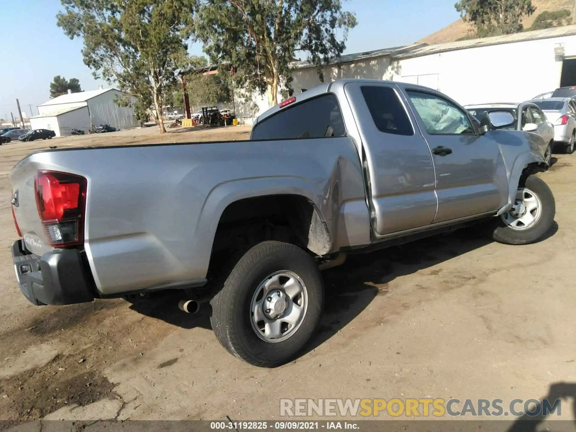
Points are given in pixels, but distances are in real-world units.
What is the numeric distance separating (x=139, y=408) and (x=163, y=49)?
3557 centimetres

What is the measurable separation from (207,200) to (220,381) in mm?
1266

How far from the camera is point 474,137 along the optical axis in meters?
4.35

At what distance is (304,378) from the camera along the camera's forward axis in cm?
290

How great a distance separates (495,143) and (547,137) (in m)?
6.96

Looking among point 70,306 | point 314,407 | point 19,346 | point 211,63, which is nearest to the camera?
point 314,407

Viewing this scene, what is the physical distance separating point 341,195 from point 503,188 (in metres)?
2.27

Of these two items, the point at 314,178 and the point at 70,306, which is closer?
the point at 314,178

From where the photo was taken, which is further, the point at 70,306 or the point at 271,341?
the point at 70,306

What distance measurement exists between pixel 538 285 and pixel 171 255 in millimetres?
3456

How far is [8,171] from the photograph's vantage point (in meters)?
18.3

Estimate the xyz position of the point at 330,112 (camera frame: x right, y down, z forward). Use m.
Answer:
(0.37, -0.90, 3.73)

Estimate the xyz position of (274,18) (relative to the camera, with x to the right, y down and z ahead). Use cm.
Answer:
(-79, -1123, 2439)

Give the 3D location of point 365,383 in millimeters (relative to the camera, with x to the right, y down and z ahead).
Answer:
(508, 1098, 2807)

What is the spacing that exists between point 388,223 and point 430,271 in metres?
1.39

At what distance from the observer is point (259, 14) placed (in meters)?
23.2

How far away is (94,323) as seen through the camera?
383cm

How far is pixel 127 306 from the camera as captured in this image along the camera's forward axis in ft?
13.6

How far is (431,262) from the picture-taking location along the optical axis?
4887 mm

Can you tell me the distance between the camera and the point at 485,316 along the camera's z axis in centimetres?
355

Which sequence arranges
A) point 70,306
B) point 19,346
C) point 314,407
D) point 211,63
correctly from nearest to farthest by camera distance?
point 314,407 → point 19,346 → point 70,306 → point 211,63

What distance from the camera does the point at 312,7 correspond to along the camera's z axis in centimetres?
2470

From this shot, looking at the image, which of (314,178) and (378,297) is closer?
(314,178)
